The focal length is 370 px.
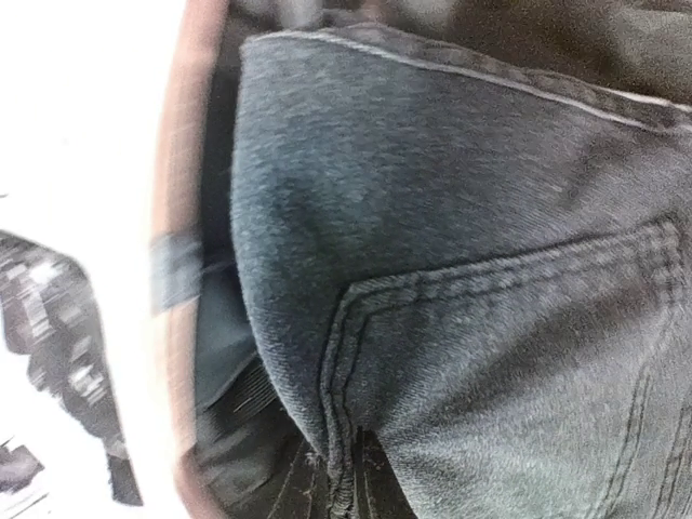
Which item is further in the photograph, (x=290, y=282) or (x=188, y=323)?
(x=188, y=323)

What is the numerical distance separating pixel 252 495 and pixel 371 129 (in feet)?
0.72

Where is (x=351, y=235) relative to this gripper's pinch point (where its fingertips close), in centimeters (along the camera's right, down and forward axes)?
(0.4, -5.9, 2.3)

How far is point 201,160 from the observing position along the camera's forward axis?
0.460ft

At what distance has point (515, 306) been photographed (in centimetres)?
12.0

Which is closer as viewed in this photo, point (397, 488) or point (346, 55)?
point (397, 488)

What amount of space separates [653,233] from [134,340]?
227mm

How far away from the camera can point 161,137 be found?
0.12 meters

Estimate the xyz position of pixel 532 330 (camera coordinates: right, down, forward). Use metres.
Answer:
(0.070, 0.025, 0.120)

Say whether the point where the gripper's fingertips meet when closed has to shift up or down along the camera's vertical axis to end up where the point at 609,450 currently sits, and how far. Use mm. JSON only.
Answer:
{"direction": "down", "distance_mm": 36}

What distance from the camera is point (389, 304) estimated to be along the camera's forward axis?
0.385 feet

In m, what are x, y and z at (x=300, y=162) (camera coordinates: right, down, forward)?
(-0.012, -0.031, 0.115)

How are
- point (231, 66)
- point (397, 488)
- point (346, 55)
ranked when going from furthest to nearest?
point (231, 66)
point (346, 55)
point (397, 488)

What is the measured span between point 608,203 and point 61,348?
411 millimetres

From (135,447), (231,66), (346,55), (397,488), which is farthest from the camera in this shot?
(135,447)

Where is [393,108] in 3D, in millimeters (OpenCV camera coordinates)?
(18, -50, 115)

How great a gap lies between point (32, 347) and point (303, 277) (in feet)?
1.24

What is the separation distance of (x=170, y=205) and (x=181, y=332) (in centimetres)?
5.6

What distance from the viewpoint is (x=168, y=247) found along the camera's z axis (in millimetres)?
134

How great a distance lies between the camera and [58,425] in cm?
30.8

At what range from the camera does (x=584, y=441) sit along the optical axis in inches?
4.94

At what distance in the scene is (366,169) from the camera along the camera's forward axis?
0.381ft

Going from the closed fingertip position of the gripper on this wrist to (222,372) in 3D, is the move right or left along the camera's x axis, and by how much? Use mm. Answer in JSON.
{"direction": "left", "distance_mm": 61}

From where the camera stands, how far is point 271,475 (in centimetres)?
21.2

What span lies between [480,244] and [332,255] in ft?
0.16

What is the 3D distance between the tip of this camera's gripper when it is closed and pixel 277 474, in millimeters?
155

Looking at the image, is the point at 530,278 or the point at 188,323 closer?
the point at 530,278
